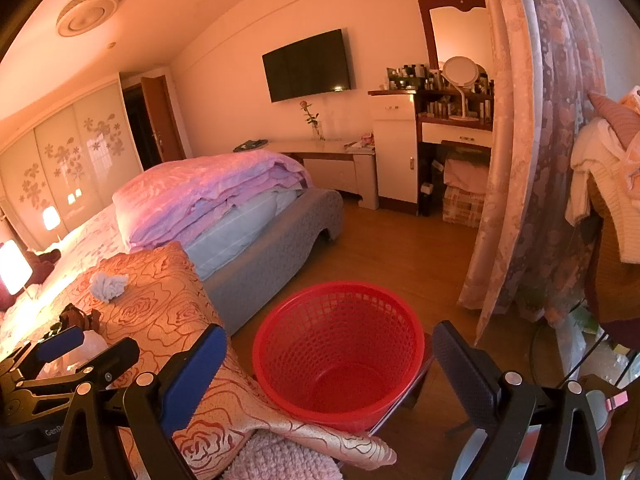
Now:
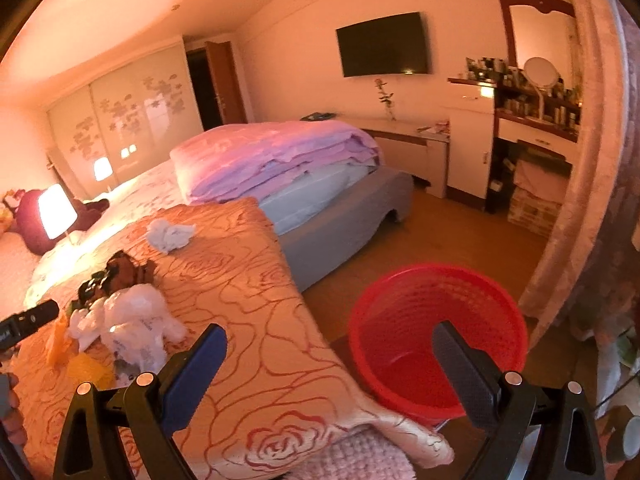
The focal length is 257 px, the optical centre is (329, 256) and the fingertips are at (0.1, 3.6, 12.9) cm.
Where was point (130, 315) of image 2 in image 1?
[81, 357]
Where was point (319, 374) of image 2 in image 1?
[218, 389]
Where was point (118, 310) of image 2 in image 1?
[72, 354]
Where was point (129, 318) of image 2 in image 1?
[81, 359]
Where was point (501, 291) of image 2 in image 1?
[397, 300]
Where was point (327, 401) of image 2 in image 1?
[223, 411]
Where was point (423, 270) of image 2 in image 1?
[321, 289]
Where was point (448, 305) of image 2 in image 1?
[354, 319]
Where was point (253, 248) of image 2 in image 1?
[172, 291]
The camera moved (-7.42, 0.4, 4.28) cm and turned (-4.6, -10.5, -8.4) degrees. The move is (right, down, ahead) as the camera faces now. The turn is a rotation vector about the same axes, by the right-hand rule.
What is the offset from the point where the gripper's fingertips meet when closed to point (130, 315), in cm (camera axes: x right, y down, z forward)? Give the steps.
In image 1: (81, 357)
Lens distortion: too large to triangulate
Depth by eye ~ 18.3 cm
Right of the camera ~ -18.9 cm
Down from the camera ~ 5.6 cm
Offset = (right, down, depth) - fingertips = (-18.9, 5.6, 18.3) - (0.1, 3.6, 12.9) = (-19.0, 2.0, 5.4) cm
Would closing now pinch that exact spot? no
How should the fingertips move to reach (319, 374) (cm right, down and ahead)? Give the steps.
In image 1: (218, 389)
Lens distortion: too large to triangulate
Depth by eye ~ 18.3 cm
Right of the camera ~ -0.8 cm
Down from the camera ~ 9.2 cm
Offset = (right, down, depth) - fingertips = (-0.8, 9.2, 18.3) - (0.1, 3.6, 12.9) = (-0.9, 5.6, 5.4) cm
Would closing now pinch that exact spot? no
